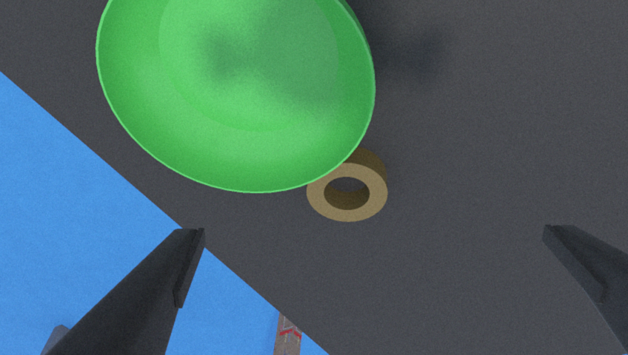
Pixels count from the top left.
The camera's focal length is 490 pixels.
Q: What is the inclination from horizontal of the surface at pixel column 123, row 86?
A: Approx. 73°.
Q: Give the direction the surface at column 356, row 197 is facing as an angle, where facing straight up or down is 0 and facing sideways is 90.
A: Approx. 90°.
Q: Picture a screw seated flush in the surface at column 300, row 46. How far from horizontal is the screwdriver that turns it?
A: Approx. 90°.
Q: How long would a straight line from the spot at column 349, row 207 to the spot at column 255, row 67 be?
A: Approx. 12 cm.
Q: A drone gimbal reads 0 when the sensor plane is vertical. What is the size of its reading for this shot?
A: Approx. 48°.
